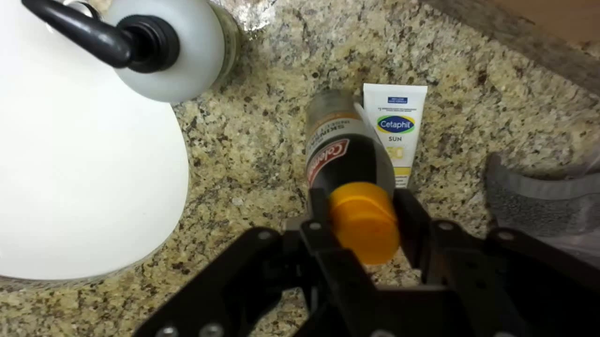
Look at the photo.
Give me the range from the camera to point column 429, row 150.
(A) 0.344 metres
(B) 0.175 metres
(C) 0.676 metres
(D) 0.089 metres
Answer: (A)
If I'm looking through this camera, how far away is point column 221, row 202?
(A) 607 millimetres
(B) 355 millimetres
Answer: (B)
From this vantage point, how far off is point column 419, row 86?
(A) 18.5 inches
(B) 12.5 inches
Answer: (B)
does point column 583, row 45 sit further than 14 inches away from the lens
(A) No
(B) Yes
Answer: (A)
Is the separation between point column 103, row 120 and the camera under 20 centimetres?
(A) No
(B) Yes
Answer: (A)
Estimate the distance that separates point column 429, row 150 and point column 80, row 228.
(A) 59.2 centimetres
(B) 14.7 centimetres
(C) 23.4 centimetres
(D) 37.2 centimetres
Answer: (D)
